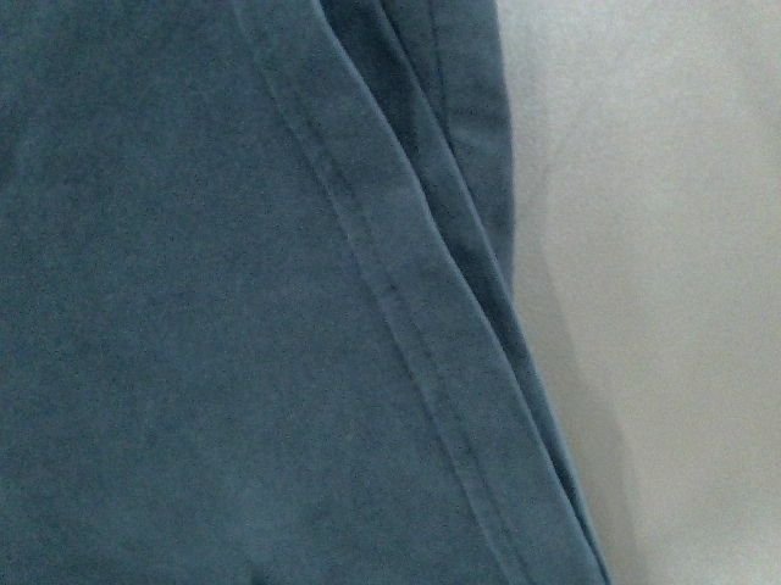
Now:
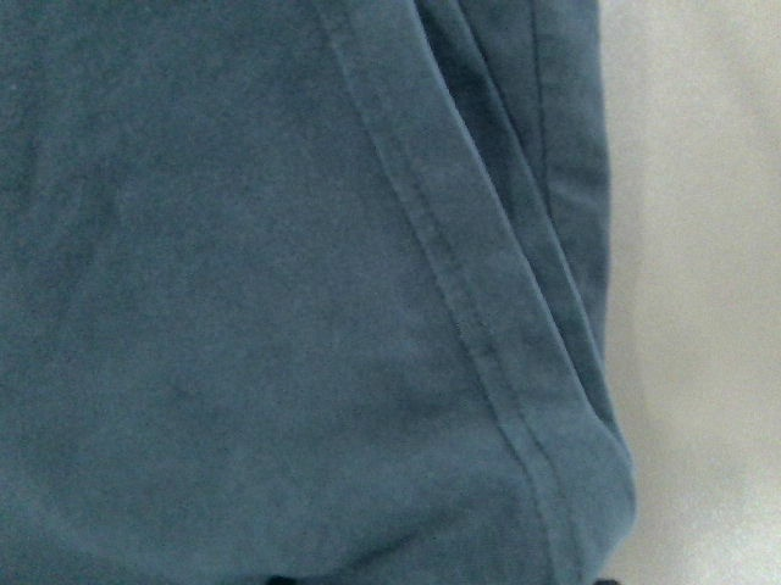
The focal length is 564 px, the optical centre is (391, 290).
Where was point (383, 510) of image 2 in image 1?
out of view
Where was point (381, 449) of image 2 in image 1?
out of view
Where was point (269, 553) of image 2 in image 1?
out of view
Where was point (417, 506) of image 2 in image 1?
out of view
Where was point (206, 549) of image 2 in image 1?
out of view
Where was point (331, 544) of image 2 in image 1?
out of view
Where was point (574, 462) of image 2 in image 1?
out of view
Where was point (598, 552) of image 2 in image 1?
out of view
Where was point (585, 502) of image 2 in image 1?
out of view
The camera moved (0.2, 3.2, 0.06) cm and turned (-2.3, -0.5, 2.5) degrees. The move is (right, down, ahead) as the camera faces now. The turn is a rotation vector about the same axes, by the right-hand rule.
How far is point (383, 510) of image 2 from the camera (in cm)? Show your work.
Same point in image 1: out of view, so can't triangulate
Depth by eye: about 13.7 cm
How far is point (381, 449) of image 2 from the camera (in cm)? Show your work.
Same point in image 1: out of view, so can't triangulate
Depth by eye: about 13.8 cm
